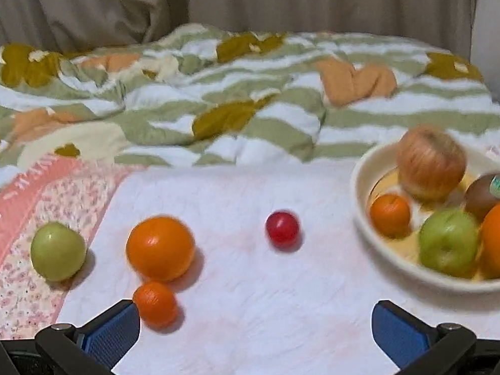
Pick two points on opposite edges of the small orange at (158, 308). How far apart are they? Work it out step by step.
Actual span ≈ 3.9 cm
Endpoints: (147, 282), (167, 328)
Apparent span = √((167 - 147)² + (328 - 282)²) = 50 px
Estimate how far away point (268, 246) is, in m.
0.334
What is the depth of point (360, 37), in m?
1.166
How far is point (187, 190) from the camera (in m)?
0.399
